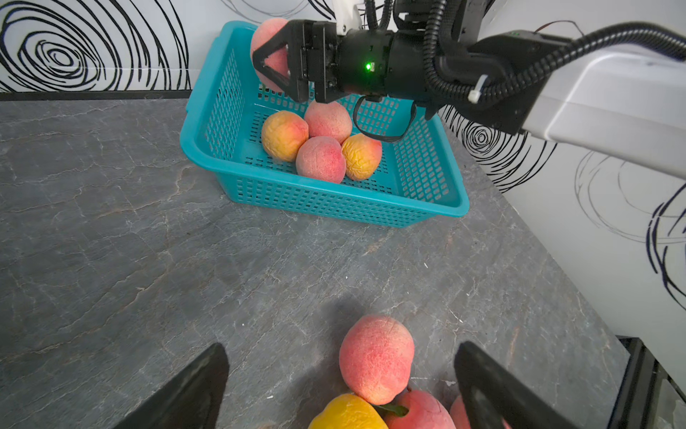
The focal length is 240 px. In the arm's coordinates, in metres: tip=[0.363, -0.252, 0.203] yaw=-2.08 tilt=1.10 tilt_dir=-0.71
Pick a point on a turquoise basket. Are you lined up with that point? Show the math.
Turquoise basket: at (413, 190)
Spot straight below the gripper: (272, 375)
Gap right in the image ~ 0.194 m
Gap up in the image ~ 0.257 m
Image right, in the arm's axes = (cos(yaw), sin(yaw)) = (cos(-2.08), sin(-2.08)) = (-0.487, -0.873)
Image up, in the arm's axes = (-sin(yaw), cos(yaw)) = (0.873, -0.487)
Move = gap right * image right + gap up * image up = 0.194 * (-0.487, -0.873) + 0.257 * (0.873, -0.487) = (0.130, -0.295) m
New position = tip + move = (0.363, -0.252) + (0.130, -0.295) = (0.493, -0.547) m
Length of the move = sqrt(0.130**2 + (-0.295)**2) = 0.322 m
Lined up (within 0.02 m)? 0.322 >= 0.02, so no
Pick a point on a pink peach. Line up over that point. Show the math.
Pink peach: at (377, 347)
Spot straight below the gripper: (272, 375)
Gap right in the image ~ 0.087 m
Gap up in the image ~ 0.020 m
Image right, in the arm's axes = (cos(yaw), sin(yaw)) = (cos(-2.08), sin(-2.08)) = (-0.487, -0.873)
Image up, in the arm's axes = (-sin(yaw), cos(yaw)) = (0.873, -0.487)
Move = gap right * image right + gap up * image up = 0.087 * (-0.487, -0.873) + 0.020 * (0.873, -0.487) = (-0.025, -0.086) m
New position = tip + move = (0.363, -0.252) + (-0.025, -0.086) = (0.338, -0.338) m
Length of the move = sqrt((-0.025)**2 + (-0.086)**2) = 0.090 m
Already lined up (within 0.02 m)? 0.090 >= 0.02, so no
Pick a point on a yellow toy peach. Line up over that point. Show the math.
Yellow toy peach: at (284, 127)
Spot straight below the gripper: (272, 375)
Gap right in the image ~ -0.036 m, ignoring height (the point only appears right of the landing spot because of the viewpoint)
Gap up in the image ~ 0.274 m
Image right, in the arm's axes = (cos(yaw), sin(yaw)) = (cos(-2.08), sin(-2.08)) = (-0.487, -0.873)
Image up, in the arm's axes = (-sin(yaw), cos(yaw)) = (0.873, -0.487)
Move = gap right * image right + gap up * image up = -0.036 * (-0.487, -0.873) + 0.274 * (0.873, -0.487) = (0.257, -0.102) m
New position = tip + move = (0.363, -0.252) + (0.257, -0.102) = (0.620, -0.354) m
Length of the move = sqrt(0.257**2 + (-0.102)**2) = 0.277 m
Already lined up (within 0.02 m)? 0.277 >= 0.02, so no
